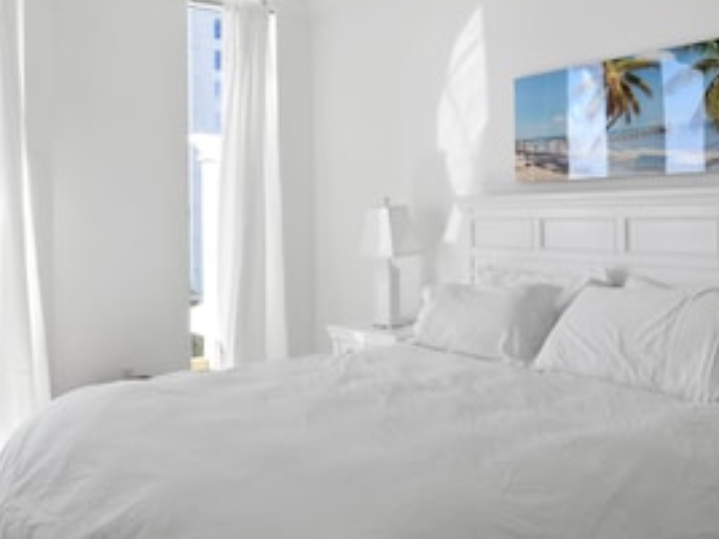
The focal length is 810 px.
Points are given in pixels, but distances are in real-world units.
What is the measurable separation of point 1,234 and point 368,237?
5.97ft

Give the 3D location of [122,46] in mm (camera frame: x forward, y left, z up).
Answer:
(4775, 1350, 1294)

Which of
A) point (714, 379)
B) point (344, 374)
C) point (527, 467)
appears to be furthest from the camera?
point (344, 374)

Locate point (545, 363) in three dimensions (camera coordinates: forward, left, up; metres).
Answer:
(2.97, -0.70, -0.35)

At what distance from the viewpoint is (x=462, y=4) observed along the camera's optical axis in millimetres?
4216

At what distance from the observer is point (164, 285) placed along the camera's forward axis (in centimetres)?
497

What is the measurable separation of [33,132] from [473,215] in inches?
92.4

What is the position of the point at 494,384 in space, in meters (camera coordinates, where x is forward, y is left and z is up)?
(2.69, -0.46, -0.38)

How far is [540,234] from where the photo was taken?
3697 millimetres

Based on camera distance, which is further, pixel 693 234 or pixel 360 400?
pixel 693 234

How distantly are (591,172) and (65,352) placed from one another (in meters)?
3.02

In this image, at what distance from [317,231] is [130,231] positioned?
1219 mm

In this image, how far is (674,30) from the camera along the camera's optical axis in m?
3.17

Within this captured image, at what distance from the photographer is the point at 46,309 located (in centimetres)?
454

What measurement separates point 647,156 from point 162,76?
297 cm

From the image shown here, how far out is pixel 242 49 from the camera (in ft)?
16.8

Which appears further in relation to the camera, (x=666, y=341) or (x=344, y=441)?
(x=666, y=341)

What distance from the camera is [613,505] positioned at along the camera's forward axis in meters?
1.77

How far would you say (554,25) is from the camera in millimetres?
3700

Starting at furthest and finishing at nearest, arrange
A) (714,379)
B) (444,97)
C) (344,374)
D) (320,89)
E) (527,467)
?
(320,89)
(444,97)
(344,374)
(714,379)
(527,467)

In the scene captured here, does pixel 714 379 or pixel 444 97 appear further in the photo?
pixel 444 97

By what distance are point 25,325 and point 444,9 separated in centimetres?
272

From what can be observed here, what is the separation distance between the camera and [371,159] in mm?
4965
